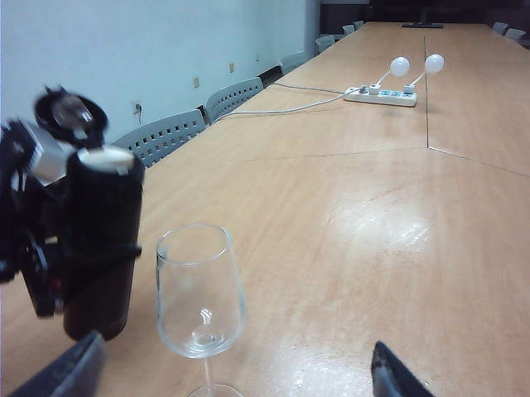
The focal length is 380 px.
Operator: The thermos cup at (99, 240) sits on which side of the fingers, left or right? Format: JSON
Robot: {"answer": "left"}
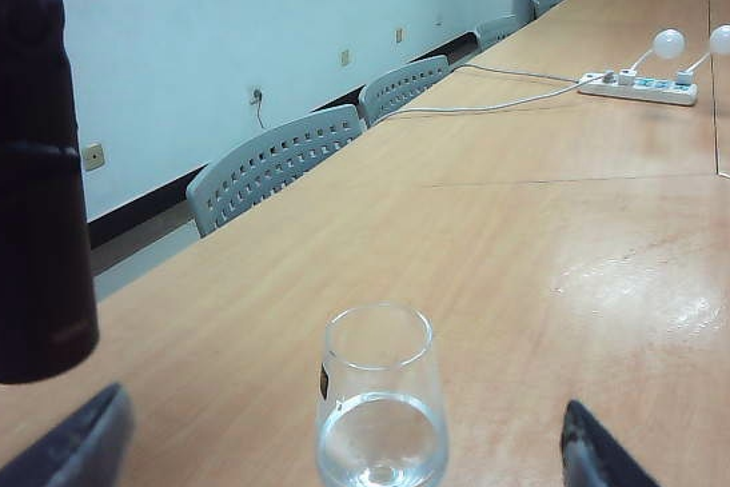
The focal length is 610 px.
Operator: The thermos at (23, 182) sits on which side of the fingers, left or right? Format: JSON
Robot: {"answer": "left"}
